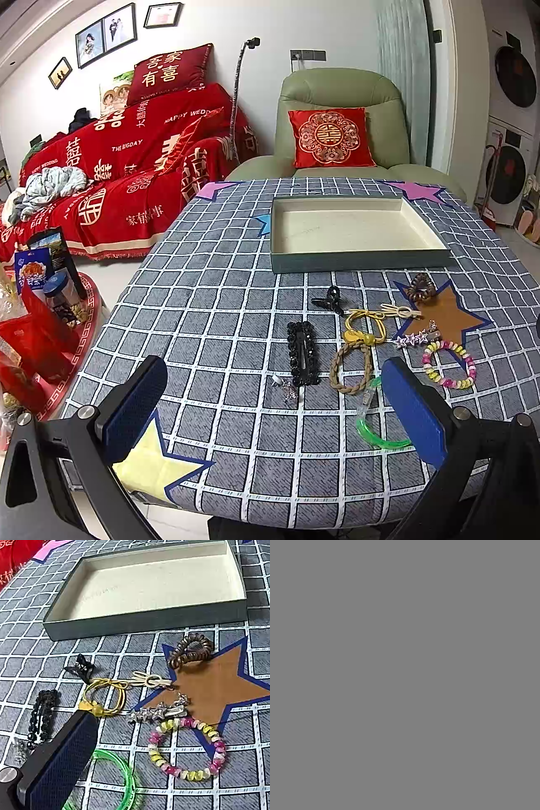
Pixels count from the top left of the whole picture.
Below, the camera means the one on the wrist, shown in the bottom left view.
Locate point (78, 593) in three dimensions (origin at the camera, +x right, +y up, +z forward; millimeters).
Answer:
(-107, 140, 498)

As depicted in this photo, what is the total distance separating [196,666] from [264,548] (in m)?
0.329

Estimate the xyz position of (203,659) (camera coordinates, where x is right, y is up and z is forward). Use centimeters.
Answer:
(7.9, 1.8, 32.7)

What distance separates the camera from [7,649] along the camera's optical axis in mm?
440

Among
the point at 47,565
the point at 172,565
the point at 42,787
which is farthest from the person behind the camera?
the point at 47,565

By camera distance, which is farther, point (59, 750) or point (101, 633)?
point (101, 633)

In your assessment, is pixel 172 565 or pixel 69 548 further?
pixel 69 548

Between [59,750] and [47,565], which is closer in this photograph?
[59,750]

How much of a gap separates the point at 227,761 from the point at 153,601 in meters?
0.269

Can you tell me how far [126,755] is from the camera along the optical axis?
0.896 ft

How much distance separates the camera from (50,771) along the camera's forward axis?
0.280ft

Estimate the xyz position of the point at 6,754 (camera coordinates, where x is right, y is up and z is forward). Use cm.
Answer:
(-15.5, -9.5, 30.9)

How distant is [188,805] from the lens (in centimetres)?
22.5

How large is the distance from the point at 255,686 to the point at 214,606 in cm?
11.7

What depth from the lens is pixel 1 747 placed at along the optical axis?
316mm

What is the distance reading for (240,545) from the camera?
1.634 feet

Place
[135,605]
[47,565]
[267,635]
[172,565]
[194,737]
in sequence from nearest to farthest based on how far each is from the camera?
[194,737], [267,635], [135,605], [172,565], [47,565]

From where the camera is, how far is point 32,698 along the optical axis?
35.8 centimetres

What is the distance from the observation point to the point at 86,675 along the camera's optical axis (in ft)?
1.170

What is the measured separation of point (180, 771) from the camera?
9.65 inches

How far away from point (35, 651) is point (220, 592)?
0.963 feet

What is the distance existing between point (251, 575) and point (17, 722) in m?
0.413

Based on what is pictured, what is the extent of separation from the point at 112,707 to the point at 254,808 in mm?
178
